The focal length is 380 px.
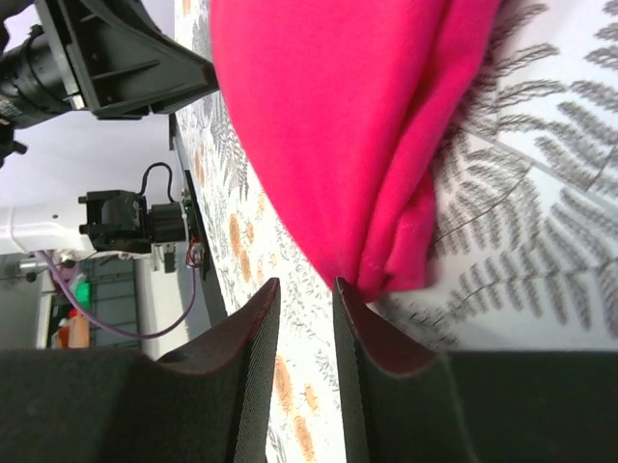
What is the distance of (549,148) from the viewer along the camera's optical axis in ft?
0.261

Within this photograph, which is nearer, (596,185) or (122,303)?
(596,185)

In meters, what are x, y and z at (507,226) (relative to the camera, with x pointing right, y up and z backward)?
(0.048, 0.002, -0.091)

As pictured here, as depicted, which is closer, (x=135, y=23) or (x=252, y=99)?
(x=252, y=99)

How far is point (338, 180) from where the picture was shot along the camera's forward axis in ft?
0.411

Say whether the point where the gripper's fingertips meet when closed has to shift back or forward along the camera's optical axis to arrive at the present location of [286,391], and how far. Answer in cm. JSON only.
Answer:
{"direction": "forward", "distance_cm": 10.9}

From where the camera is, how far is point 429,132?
0.098m

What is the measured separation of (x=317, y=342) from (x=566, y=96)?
0.160 metres

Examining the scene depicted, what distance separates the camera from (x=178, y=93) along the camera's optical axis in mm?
277

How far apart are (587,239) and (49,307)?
301.9 centimetres

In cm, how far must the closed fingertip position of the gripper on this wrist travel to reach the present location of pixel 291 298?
8.7

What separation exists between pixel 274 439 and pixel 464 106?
0.940ft

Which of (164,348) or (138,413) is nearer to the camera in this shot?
(138,413)

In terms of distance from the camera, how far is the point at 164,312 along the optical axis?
237.9cm

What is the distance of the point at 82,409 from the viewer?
31mm

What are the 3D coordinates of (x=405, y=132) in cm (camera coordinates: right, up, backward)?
(2.5, 2.7, -10.0)

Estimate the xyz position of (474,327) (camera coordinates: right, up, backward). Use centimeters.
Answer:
(4.5, -2.5, -10.3)

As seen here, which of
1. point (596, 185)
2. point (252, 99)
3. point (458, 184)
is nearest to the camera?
point (596, 185)

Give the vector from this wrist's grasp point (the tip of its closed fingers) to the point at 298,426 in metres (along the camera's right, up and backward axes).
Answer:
(-0.005, -0.104, -0.093)

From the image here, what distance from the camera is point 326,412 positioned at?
20.0 centimetres

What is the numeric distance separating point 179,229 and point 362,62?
0.511 meters

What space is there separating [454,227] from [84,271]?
115.72 inches

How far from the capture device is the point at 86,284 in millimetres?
2506

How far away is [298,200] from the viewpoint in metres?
0.156

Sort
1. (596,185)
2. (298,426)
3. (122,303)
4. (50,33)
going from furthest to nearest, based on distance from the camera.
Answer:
(122,303), (50,33), (298,426), (596,185)

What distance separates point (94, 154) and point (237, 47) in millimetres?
722

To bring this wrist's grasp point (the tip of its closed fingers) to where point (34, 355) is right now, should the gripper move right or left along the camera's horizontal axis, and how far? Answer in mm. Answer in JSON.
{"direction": "left", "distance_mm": 24}
